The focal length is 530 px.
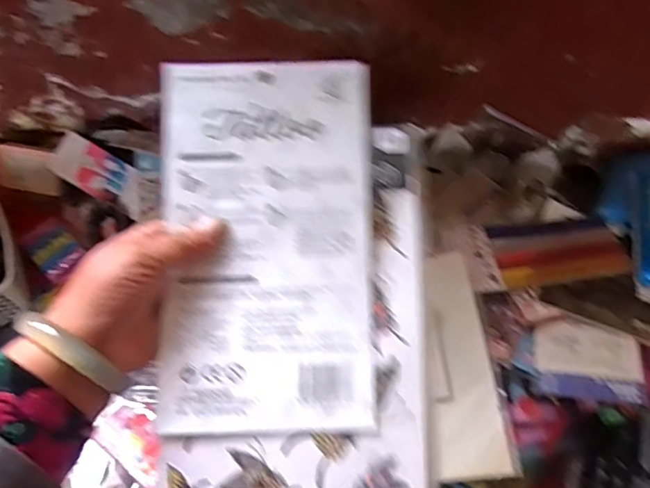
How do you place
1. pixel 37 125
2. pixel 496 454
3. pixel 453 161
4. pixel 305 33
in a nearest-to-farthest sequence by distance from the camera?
1. pixel 496 454
2. pixel 305 33
3. pixel 453 161
4. pixel 37 125

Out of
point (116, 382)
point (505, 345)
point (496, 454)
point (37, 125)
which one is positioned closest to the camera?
point (116, 382)

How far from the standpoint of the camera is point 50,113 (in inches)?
37.65

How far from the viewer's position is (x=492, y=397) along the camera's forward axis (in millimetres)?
641

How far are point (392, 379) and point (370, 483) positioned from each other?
62mm

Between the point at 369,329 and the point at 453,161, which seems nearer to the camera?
the point at 369,329

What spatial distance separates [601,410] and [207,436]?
542mm

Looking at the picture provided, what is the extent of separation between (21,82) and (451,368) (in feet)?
2.770

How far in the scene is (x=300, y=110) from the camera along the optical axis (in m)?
0.357

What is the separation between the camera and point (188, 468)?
12.56 inches

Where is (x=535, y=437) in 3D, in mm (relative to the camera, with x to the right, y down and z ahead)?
(261, 240, 659)

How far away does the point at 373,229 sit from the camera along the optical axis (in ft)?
1.153

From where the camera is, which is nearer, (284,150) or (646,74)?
(284,150)

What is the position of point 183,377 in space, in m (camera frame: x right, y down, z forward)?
(-0.086, 0.081, 0.324)

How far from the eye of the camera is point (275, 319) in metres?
0.338

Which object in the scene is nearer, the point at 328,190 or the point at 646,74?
the point at 328,190

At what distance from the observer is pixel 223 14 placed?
0.738 m

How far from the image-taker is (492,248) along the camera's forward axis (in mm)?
736

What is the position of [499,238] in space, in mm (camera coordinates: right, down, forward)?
(246, -7, 749)

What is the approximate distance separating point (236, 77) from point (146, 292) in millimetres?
151

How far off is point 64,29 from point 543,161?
0.760 m

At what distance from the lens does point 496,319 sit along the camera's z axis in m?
0.697

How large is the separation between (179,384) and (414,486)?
6.06 inches
